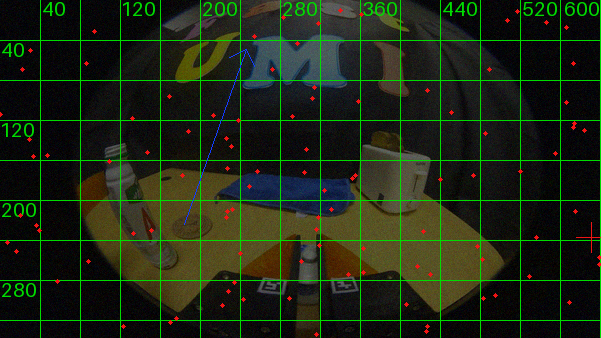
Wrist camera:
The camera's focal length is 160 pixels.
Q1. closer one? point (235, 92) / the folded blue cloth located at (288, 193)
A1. the folded blue cloth located at (288, 193)

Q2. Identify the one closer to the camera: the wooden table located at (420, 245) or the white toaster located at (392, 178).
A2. the wooden table

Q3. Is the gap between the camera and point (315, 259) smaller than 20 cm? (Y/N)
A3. Y

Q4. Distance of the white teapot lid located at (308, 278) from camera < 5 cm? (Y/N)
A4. N

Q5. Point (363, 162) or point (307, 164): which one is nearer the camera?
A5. point (363, 162)

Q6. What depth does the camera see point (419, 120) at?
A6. 50.6 cm

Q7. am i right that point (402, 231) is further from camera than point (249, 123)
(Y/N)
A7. N

